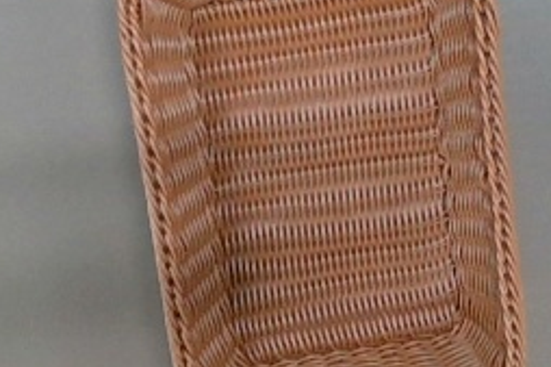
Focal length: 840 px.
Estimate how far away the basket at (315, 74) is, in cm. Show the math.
Actual size ≈ 24.1 cm
Edge pixels: (148, 206), (507, 158)
Size in pixels = √((507 - 148)² + (206 - 158)²) = 362 px
Distance from the camera = focal length · actual size / size in pixels = 840 · 24.1 / 362 = 55.9 cm
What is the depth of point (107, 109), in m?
0.606
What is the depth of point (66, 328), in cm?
62.8
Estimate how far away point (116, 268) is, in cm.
62.2
